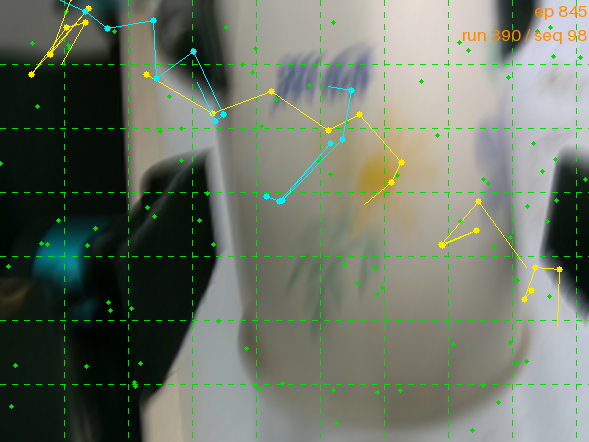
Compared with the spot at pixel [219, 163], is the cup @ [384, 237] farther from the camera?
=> No.
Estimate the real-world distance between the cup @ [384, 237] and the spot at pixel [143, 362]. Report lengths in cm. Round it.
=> 4 centimeters.
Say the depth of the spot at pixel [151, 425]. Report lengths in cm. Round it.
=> 16 centimeters.
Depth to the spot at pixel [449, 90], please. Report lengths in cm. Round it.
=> 7 centimeters.
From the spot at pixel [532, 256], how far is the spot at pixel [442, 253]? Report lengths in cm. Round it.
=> 13 centimeters.
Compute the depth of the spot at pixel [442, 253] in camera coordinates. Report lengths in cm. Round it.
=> 7 centimeters.
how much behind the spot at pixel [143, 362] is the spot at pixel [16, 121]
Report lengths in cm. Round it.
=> 23 centimeters.
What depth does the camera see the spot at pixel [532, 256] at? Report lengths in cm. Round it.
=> 18 centimeters.
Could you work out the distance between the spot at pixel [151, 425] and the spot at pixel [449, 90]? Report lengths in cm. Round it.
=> 14 centimeters.
